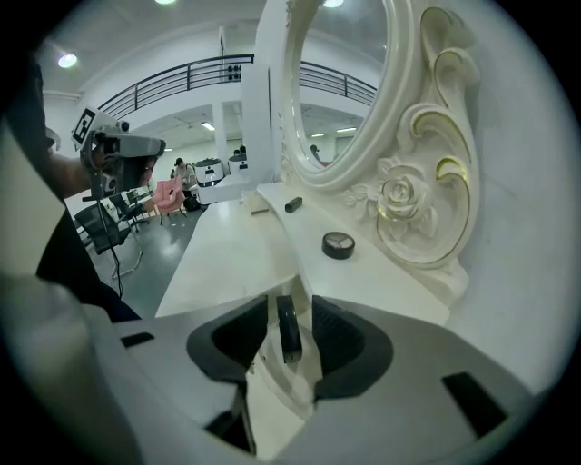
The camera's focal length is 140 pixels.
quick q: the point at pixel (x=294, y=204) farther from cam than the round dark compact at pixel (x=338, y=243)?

Yep

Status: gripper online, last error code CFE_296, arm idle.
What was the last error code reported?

The last error code reported was CFE_296.

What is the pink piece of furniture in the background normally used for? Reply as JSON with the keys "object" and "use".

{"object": "pink chair", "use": "sitting"}

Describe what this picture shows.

A gripper holds a dark object over a white vanity table with an ornate white mirror, in a large room with chairs and a railed upper level.

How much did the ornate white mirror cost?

Can't tell from the photo.

